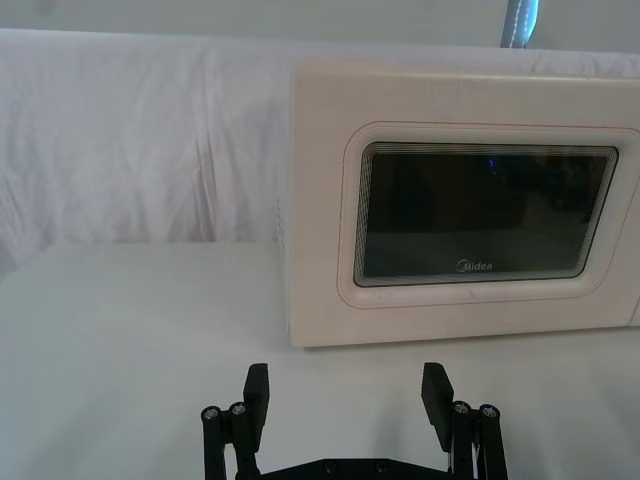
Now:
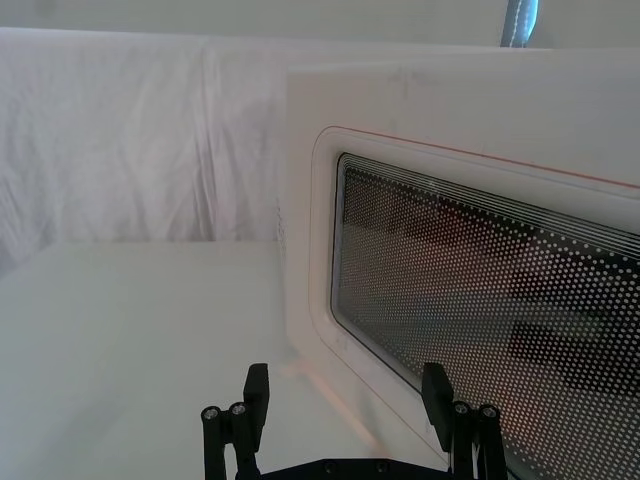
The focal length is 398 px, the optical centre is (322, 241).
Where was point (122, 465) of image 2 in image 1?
[125, 466]
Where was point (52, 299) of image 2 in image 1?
[53, 300]
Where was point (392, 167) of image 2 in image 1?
moved
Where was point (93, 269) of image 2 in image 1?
[94, 270]
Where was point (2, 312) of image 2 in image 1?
[4, 314]
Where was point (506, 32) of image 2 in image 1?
[506, 33]
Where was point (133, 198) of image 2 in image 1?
[134, 199]
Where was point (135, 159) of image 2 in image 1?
[136, 160]
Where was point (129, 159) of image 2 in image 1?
[130, 160]
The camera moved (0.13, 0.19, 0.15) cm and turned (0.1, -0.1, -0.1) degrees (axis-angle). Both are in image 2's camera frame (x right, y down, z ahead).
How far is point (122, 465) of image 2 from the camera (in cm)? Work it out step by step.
Match in image 1: (125, 466)
Lens distortion: small
Without the rotation = (125, 466) rotated by (-0.1, 0.1, 0.1) degrees = (125, 466)
Parallax in x = 125 - 122 = 3 px, too small to triangulate
Depth by eye ≈ 26.8 cm
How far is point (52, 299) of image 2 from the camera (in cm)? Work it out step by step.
Match in image 1: (53, 300)
Lens distortion: small
Without the rotation = (53, 300) rotated by (-0.1, 0.1, 0.1) degrees = (54, 300)
Parallax in x = 54 - 52 = 2 px, too small to triangulate
Depth by eye ≈ 45.2 cm
